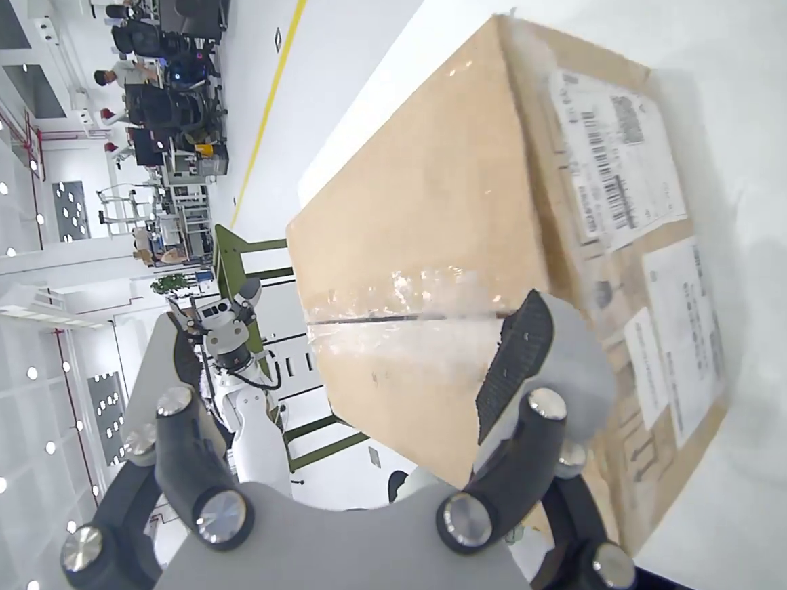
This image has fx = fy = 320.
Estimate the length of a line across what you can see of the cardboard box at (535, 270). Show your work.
Physical size ≈ 28.8 cm
Edge pixels: (422, 464), (647, 83)
Apparent size = √((647 - 422)² + (464 - 83)²) = 442 px
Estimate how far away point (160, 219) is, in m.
5.313
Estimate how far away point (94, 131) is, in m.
5.348
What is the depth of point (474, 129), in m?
0.135
